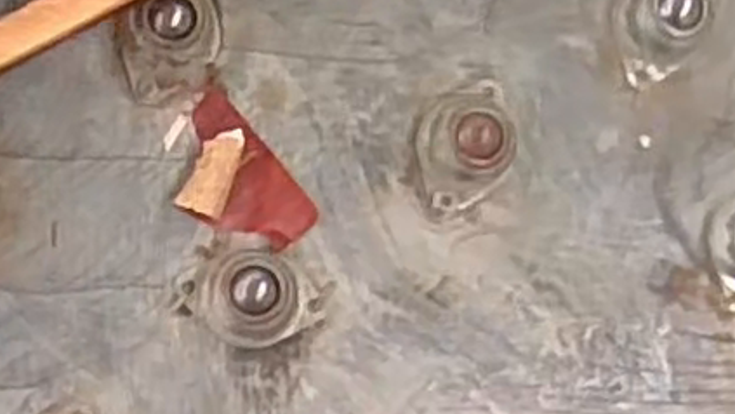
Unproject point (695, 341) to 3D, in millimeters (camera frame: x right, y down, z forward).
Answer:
(104, 43, 377)

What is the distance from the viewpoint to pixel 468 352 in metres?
0.36

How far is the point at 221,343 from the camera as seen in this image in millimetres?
348

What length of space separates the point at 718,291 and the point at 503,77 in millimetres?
97

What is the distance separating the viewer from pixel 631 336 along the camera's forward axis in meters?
0.37

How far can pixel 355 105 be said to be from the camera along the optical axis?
14.59 inches

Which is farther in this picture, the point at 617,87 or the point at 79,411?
the point at 617,87

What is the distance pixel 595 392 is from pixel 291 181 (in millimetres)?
116

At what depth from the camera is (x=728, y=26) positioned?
0.40 meters

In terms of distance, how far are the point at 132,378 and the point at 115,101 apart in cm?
8.7

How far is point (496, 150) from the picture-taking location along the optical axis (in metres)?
0.36

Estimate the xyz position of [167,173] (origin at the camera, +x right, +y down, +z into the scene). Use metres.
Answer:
(-0.062, -0.011, 0.355)

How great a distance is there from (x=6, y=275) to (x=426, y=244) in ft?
0.43

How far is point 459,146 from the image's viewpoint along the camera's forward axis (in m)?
0.36

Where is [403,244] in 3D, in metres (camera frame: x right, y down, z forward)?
(0.011, 0.012, 0.365)

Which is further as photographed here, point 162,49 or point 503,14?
point 503,14

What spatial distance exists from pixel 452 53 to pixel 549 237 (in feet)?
0.22

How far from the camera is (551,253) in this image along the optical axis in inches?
14.71

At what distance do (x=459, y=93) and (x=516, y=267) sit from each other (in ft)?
0.19

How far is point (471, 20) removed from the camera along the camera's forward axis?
384 millimetres
